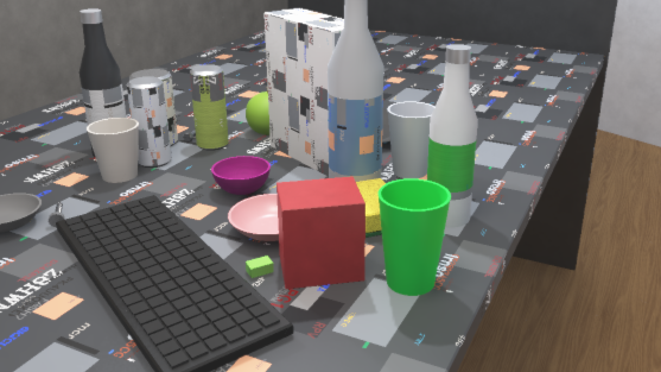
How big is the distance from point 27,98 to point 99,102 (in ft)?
1.113

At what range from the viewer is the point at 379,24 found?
1922 millimetres

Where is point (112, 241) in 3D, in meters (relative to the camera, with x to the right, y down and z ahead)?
(-0.259, 0.066, 0.796)

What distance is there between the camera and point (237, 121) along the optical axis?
122.1 cm

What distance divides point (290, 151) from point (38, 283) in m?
0.438

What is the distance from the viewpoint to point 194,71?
1043mm

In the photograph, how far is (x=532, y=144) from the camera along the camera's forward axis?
3.625ft

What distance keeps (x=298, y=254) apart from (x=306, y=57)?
1.168 ft

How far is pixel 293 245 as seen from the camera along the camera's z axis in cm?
70.6

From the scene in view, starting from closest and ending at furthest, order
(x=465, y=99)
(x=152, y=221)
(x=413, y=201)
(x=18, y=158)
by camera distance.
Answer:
(x=413, y=201) < (x=465, y=99) < (x=152, y=221) < (x=18, y=158)

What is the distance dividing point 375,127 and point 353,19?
0.484ft

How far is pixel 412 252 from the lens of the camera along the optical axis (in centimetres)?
68.3

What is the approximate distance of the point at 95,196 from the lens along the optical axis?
37.18 inches

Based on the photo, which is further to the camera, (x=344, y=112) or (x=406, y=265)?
(x=344, y=112)

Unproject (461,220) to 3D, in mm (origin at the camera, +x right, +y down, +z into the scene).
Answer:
(170, 45, 847)

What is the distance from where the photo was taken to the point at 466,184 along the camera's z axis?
0.828 metres

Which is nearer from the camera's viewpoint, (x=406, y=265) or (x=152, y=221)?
(x=406, y=265)
